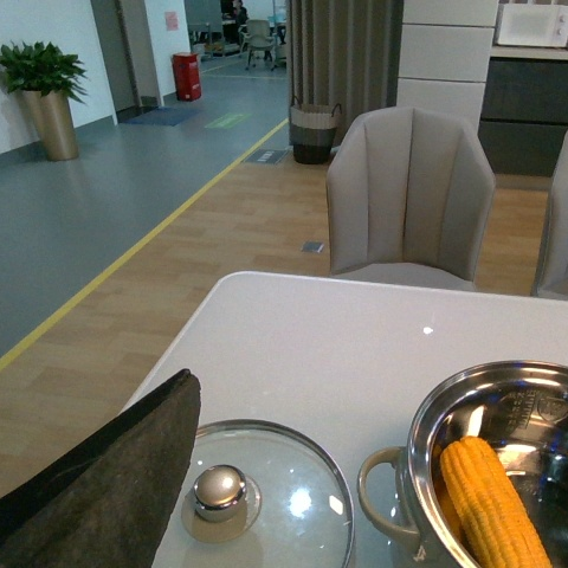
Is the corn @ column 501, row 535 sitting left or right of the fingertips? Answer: right
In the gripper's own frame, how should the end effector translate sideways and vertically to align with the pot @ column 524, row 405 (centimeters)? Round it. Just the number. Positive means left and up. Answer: -15, -24
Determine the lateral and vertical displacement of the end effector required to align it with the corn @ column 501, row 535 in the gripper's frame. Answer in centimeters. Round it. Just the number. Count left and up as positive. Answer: -10, -24
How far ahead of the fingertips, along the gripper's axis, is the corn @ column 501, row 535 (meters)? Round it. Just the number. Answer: 0.12
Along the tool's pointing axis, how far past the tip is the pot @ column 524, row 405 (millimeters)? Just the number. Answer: 245
